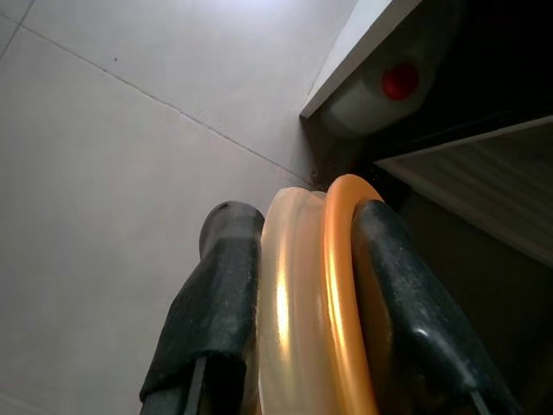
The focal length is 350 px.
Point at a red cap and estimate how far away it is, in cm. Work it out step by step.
Position in the image: (384, 86)
Opposite edges: (382, 81), (418, 81)
Size in the image = 418 - 382 = 36 px
Physical size ≈ 4.1 cm
Distance from the camera = focal length · physical size / size in the image = 350 · 4.1 / 36 = 39.9 cm
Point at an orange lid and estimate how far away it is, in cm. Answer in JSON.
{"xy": [342, 294], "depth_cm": 6.7}
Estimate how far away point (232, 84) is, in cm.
63.3
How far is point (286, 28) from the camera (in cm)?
63.5
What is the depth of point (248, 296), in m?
0.06
